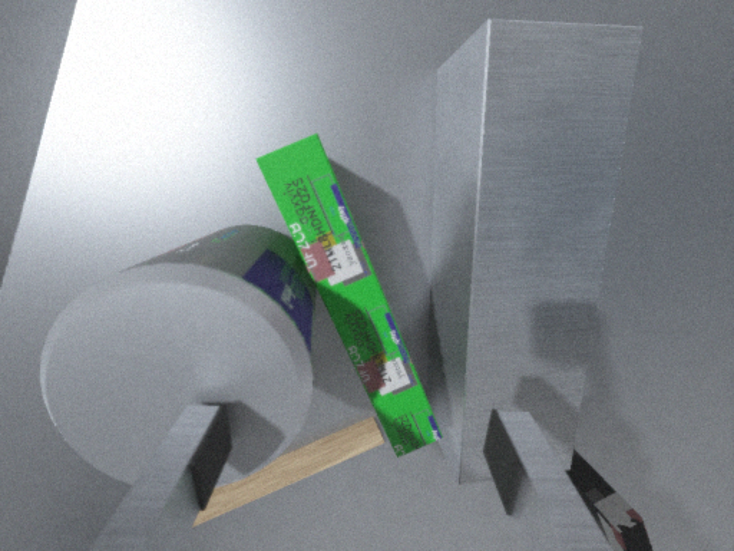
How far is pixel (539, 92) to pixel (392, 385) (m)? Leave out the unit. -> 0.139
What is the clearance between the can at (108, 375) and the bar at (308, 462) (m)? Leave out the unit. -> 0.080
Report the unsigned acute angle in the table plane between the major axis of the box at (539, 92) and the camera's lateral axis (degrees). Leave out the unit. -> 89
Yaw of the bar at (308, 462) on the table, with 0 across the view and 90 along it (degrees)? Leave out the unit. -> 22
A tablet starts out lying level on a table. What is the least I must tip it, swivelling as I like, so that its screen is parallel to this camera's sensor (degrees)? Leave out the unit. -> 16
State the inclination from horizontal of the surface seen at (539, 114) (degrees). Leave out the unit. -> 0
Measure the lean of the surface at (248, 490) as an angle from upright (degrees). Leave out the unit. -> 90
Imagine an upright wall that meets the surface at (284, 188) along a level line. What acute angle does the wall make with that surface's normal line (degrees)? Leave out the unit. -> 0
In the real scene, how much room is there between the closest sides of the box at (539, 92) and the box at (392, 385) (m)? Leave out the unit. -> 0.012
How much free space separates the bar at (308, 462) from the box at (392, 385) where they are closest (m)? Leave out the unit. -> 0.024
